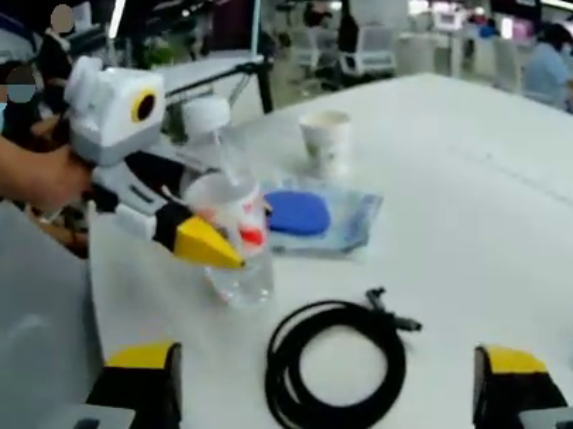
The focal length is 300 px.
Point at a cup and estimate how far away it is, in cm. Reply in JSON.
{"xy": [326, 130], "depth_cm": 37.5}
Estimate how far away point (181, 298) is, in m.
0.268
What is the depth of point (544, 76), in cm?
148.0
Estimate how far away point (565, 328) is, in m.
0.191
